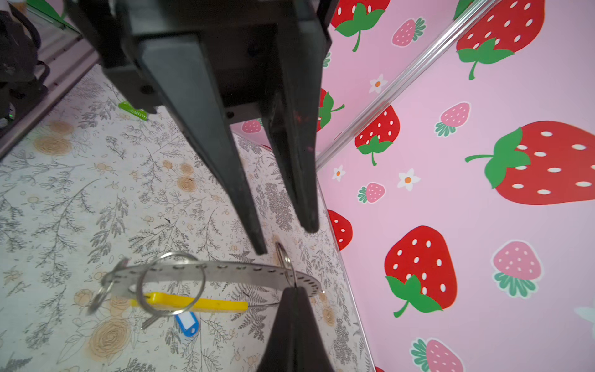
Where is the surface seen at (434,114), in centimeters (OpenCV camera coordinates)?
(40.4, -19.8, 62.2)

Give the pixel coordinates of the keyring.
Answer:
(225, 269)

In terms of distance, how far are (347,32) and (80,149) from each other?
2.170 ft

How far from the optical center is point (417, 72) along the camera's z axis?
68.6 centimetres

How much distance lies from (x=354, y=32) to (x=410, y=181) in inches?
17.00

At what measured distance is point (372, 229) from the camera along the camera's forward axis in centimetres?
66.2

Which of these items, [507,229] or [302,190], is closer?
[302,190]

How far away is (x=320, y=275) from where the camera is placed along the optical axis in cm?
57.1

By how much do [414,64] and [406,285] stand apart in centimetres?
62.9

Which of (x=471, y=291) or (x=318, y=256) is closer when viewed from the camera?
(x=471, y=291)

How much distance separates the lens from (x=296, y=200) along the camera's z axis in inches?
4.15

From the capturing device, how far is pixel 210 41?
7.9 centimetres

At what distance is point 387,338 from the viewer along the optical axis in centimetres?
54.2

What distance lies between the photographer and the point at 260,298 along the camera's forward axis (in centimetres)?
42.1

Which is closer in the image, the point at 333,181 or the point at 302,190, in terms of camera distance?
the point at 302,190

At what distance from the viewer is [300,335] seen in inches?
2.66

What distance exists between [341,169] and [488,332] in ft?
1.839

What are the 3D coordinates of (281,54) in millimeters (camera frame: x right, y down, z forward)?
(-7, -50, 84)
